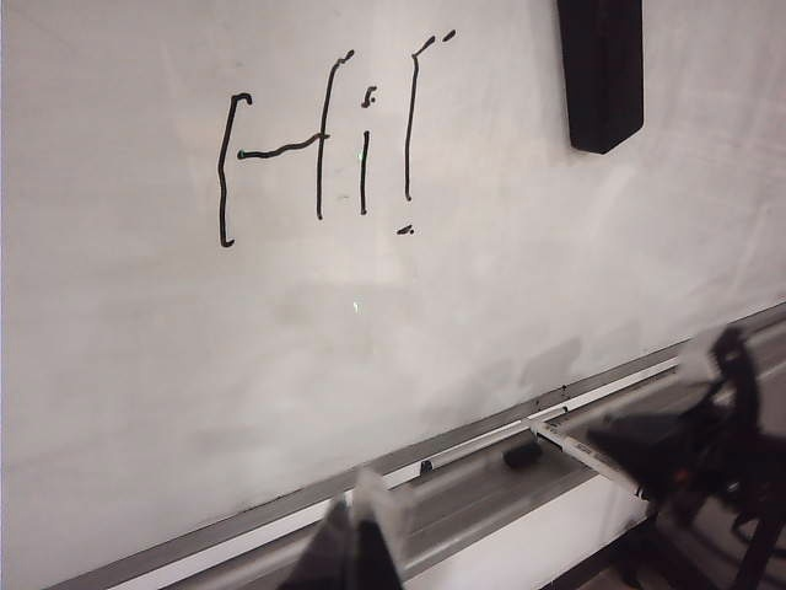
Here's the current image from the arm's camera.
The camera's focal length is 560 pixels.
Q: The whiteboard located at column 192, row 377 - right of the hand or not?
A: No
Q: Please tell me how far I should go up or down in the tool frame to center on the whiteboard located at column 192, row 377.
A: Down 0.109m
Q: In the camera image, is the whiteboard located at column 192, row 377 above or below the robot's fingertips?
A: Above
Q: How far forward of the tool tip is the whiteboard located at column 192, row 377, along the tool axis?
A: 0.182m
